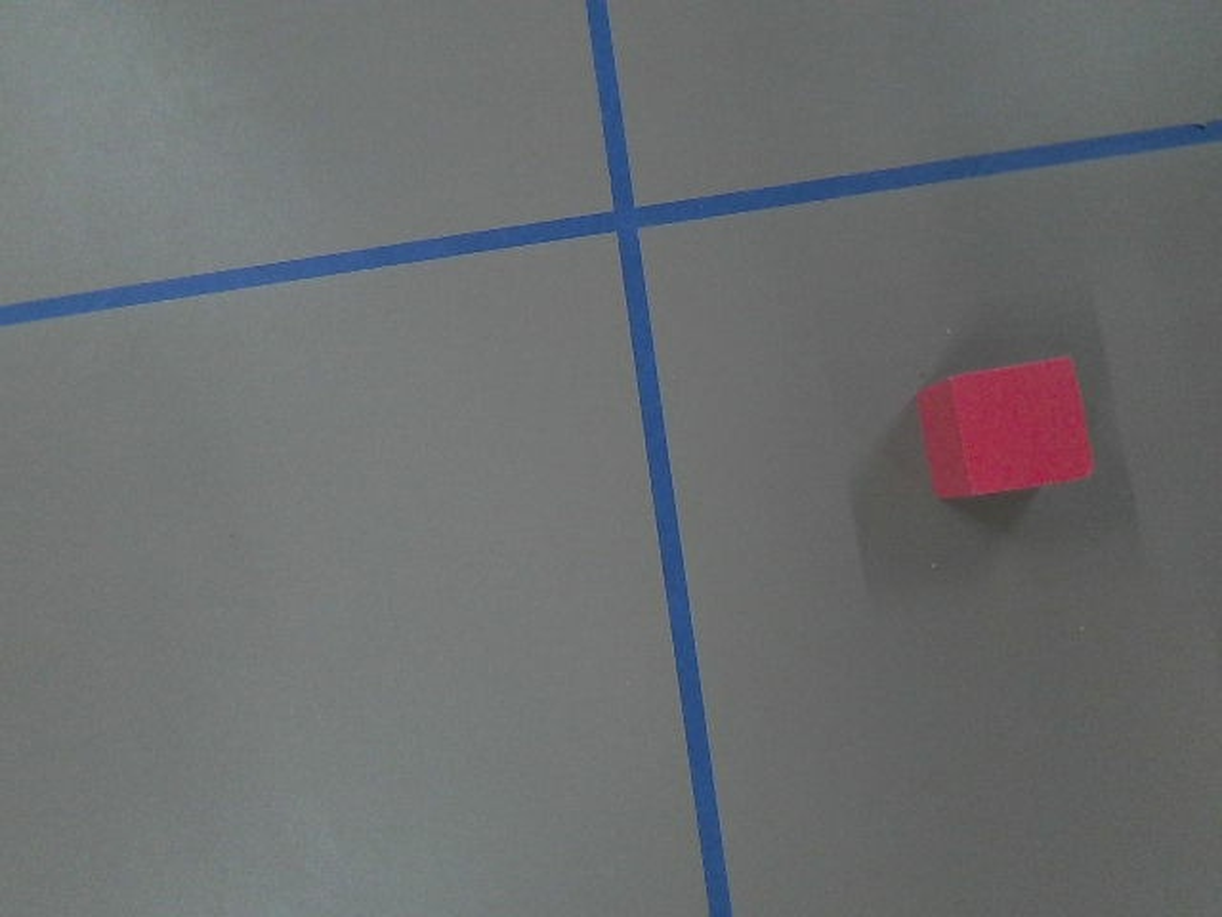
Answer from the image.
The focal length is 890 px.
From this photo, how wide is the red block at <1007, 426>? (Unit: inches) Digits only.
Answer: 2.7
depth from camera for the red block at <1007, 426>
(Unit: inches) Digits only.
Answer: 13.9
